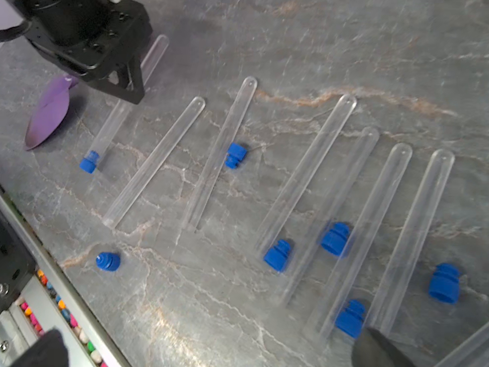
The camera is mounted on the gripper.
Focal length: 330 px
the test tube @ [141, 179] axial distance ahead of gripper: 23.2 centimeters
Euclidean distance to the blue stopper @ [442, 290] from fingertips: 18.6 centimeters
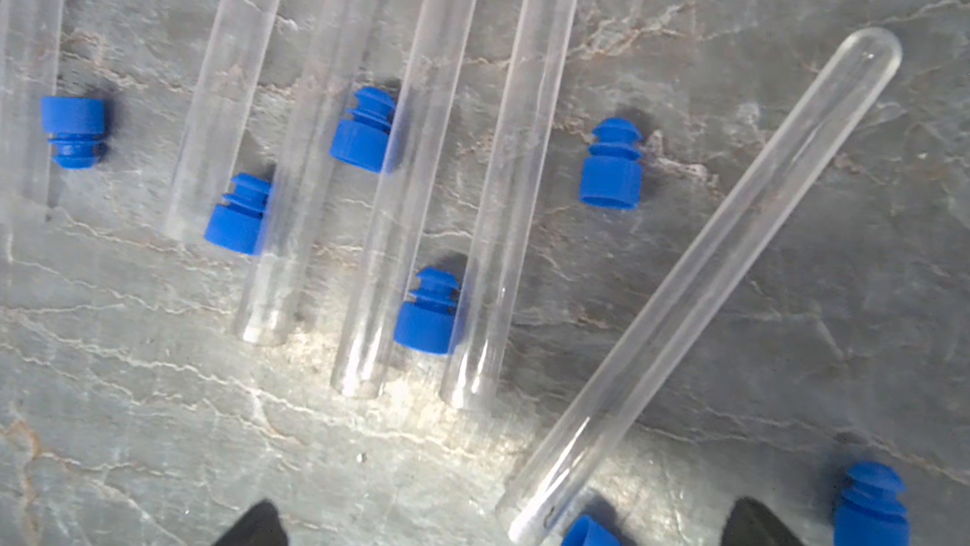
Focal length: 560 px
the test tube @ [406, 182] axial distance ahead of gripper: 8.7 centimeters
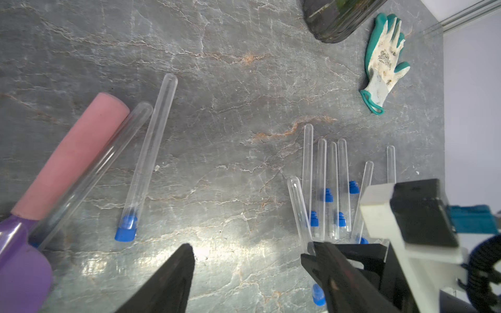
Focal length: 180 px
the test tube @ [355, 238] axial distance ahead of gripper: 16.0 centimeters
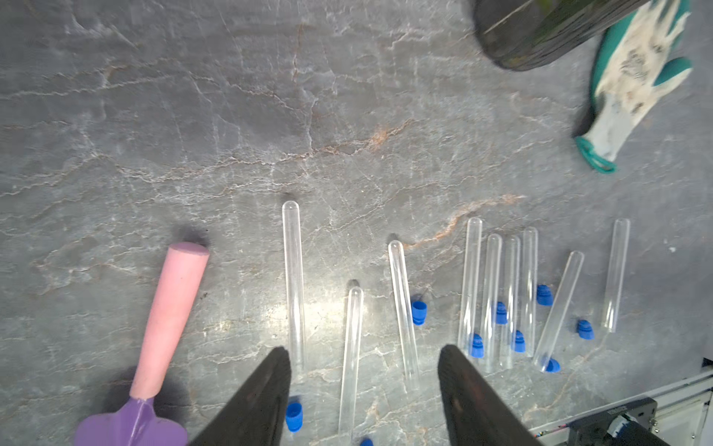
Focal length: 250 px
the scoop axial distance ahead of gripper: 3.1 centimeters
